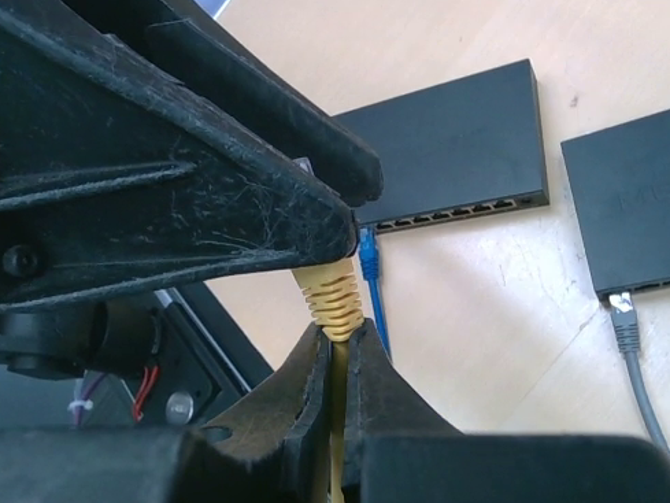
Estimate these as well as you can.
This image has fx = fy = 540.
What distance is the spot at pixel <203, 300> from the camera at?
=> roughly 48.3cm
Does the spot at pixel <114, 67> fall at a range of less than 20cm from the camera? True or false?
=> true
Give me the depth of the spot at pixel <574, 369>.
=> roughly 30.8cm
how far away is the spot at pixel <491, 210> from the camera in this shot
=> roughly 35.6cm
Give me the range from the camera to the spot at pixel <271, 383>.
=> roughly 9.8cm
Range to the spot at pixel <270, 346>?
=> roughly 42.7cm
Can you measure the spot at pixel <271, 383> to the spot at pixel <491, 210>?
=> roughly 28.7cm
